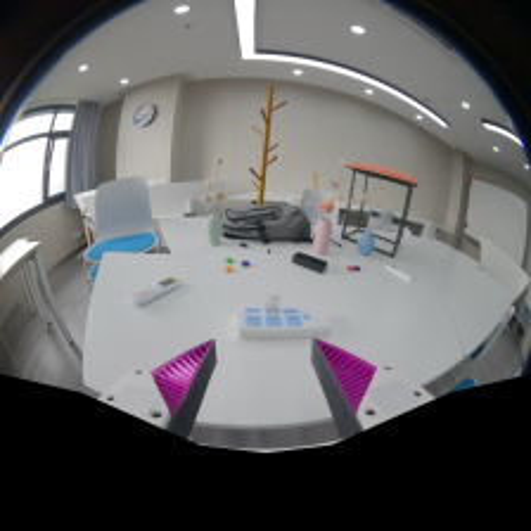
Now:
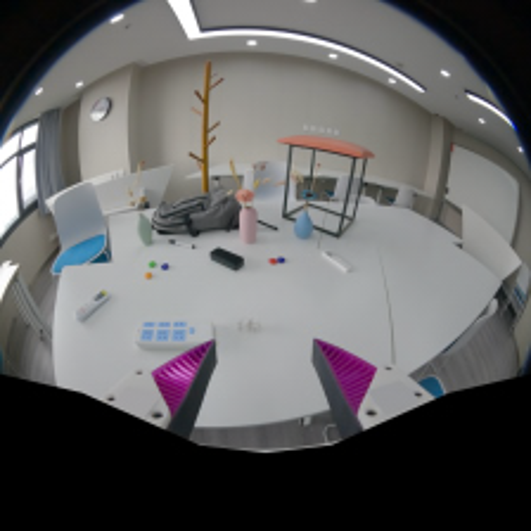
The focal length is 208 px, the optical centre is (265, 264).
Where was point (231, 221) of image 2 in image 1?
[302, 233]
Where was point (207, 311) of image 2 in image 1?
[308, 304]
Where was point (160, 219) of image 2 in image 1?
[228, 222]
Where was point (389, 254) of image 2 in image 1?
[435, 272]
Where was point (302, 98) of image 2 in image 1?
[339, 132]
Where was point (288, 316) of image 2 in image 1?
[380, 310]
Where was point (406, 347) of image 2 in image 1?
[465, 335]
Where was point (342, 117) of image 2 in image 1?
[375, 153]
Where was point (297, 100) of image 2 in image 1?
[335, 134]
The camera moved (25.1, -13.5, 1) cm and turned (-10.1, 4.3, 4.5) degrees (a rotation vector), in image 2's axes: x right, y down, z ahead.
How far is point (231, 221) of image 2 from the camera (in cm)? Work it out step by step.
Match in image 1: (302, 233)
Lens distortion: small
With the camera's turn undone = (302, 233) rotated by (10.1, -4.3, -4.5) degrees = (283, 192)
Parallax in x = 283 - 231 = 52 px
Pixels from centre = 283 - 265 = 18 px
Depth = (focal length · move right - pixels from centre · move ahead) / parallax = (208 · 25.1 - 18 · 1) / 52 = (5220.8 - 18) / 52 = 5202.8 / 52 = 100.1 cm
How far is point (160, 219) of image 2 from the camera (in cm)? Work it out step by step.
Match in image 1: (228, 222)
Lens distortion: too large to triangulate
Depth ≈ 91.9 cm
